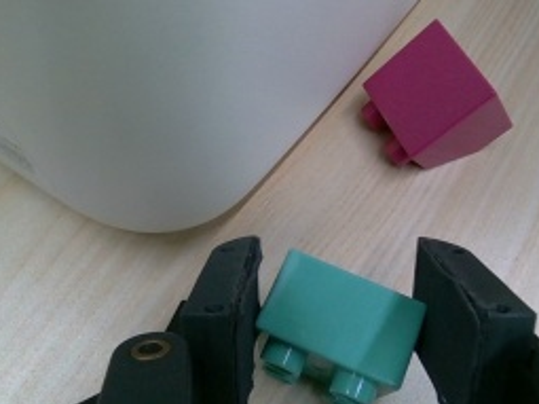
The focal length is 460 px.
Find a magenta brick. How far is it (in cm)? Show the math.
Location: (436, 104)
Edge pixels: (392, 58), (465, 156)
Size in the image = √((465 - 392)² + (156 - 58)²) = 122 px
Actual size ≈ 3.9 cm
Distance from the camera = focal length × actual size / size in the image = 460 × 3.9 / 122 = 14.7 cm
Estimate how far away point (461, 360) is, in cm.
7.3
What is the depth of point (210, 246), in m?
0.133
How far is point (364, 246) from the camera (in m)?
0.137
